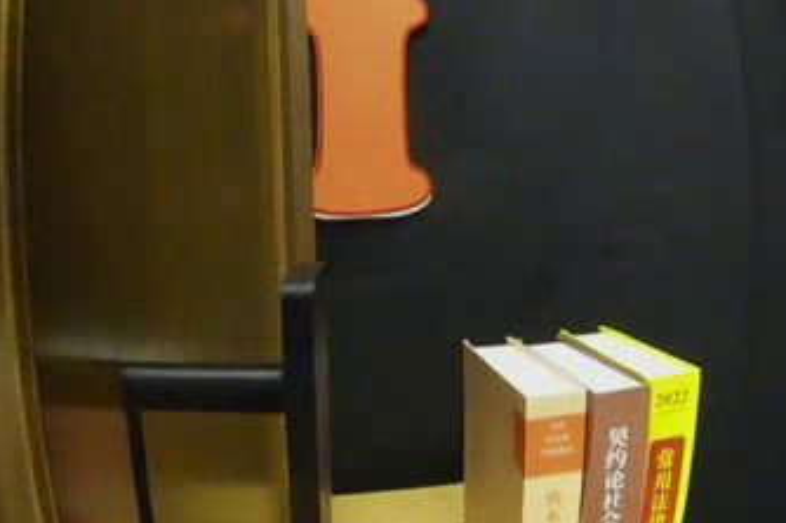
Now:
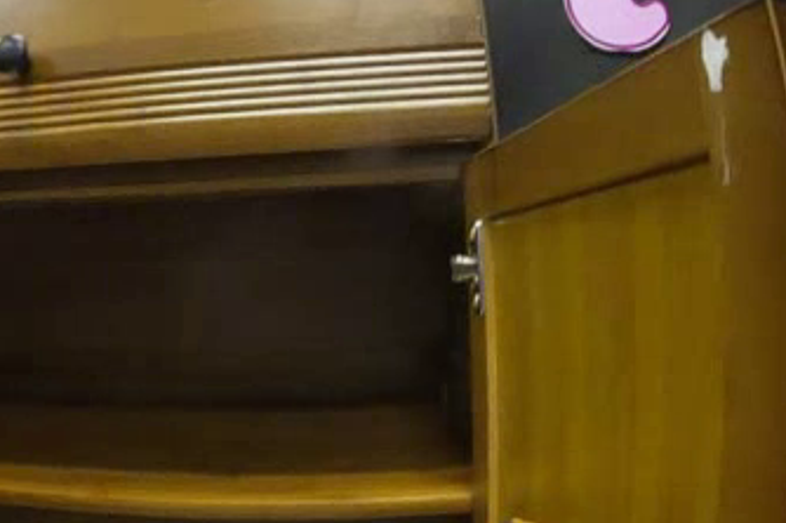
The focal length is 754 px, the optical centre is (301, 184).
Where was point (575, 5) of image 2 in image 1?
out of view
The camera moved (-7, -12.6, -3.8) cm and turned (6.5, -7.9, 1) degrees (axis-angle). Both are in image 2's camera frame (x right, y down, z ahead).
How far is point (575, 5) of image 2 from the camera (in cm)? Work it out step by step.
In image 1: out of view, so can't triangulate
Estimated depth ≈ 101.0 cm
